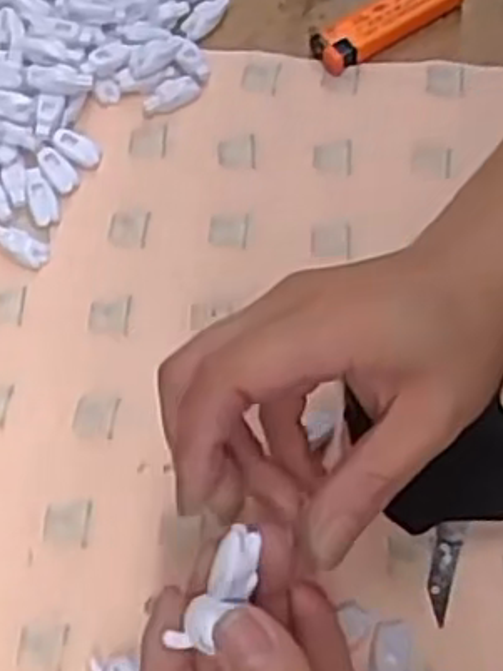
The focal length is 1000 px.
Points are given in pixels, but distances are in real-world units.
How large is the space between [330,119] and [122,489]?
19.4cm

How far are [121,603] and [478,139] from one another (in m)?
0.255

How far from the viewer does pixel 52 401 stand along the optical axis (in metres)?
0.418

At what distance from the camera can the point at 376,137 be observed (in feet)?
1.505

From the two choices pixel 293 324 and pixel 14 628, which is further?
pixel 14 628

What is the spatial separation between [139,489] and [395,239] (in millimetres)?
154

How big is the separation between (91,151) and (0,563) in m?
0.187

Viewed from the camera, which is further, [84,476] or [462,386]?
[84,476]

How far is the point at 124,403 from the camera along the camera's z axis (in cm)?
41.8

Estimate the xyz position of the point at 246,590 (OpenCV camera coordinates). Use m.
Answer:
(-0.002, 0.073, 0.298)

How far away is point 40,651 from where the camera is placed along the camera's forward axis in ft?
1.256

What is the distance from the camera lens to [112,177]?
0.456 meters

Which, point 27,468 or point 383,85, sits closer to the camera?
point 27,468

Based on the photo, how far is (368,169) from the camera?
0.454 m

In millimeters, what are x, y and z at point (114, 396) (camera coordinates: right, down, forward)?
(-57, 25, 419)

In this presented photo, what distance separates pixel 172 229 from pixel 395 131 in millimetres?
113

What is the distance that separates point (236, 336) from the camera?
0.977ft

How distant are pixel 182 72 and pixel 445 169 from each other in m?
0.132

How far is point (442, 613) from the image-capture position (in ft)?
1.258

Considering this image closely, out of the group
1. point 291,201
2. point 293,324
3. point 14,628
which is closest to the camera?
point 293,324

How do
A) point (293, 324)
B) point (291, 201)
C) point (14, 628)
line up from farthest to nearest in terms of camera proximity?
point (291, 201), point (14, 628), point (293, 324)

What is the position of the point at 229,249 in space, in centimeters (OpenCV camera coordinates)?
(-1.0, -3.8, 44.2)

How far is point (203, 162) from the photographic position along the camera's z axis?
1.504ft
